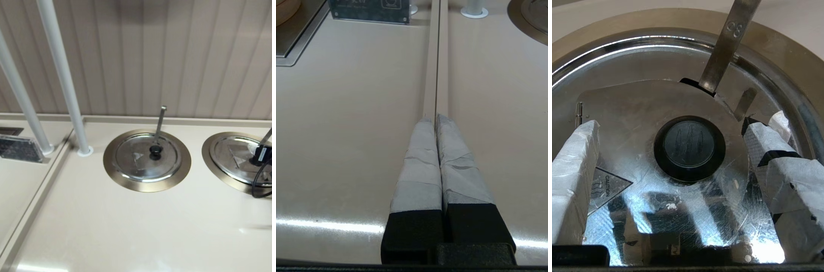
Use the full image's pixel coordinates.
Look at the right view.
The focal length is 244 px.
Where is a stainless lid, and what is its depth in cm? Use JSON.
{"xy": [636, 102], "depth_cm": 17.3}
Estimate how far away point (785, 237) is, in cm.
8.3
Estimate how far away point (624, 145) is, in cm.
16.1
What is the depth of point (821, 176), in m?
0.08
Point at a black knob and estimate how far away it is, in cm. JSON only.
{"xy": [689, 147], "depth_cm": 14.8}
